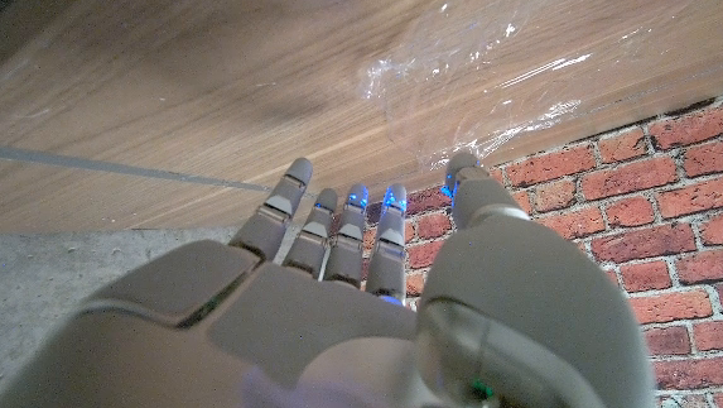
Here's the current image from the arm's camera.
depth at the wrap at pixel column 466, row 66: 21.8 cm
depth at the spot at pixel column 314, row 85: 19.4 cm
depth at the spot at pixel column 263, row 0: 12.5 cm
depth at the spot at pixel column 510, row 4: 16.4 cm
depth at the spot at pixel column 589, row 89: 33.7 cm
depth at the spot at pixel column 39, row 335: 32.8 cm
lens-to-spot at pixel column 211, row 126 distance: 21.2 cm
